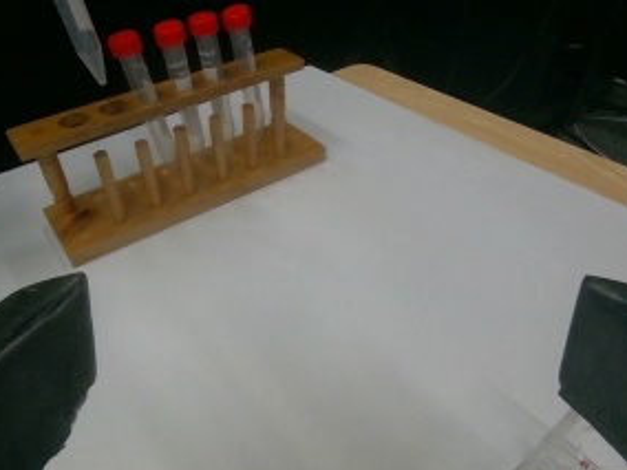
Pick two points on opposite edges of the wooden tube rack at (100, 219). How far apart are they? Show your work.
Physical size ≈ 9.0 cm
Edges: (156, 101), (194, 214)
Apparent size = √((194 - 156)² + (214 - 101)²) = 119 px
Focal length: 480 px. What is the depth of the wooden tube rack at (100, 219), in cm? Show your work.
Depth = focal length × physical size / apparent size = 480 × 9.0 / 119 = 36.3 cm
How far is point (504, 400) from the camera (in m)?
0.265
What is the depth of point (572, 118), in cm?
155.3
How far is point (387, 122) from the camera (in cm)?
49.5
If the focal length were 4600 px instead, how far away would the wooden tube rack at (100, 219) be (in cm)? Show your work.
Depth = focal length × physical size / apparent size = 4600 × 9.0 / 119 = 347.9 cm
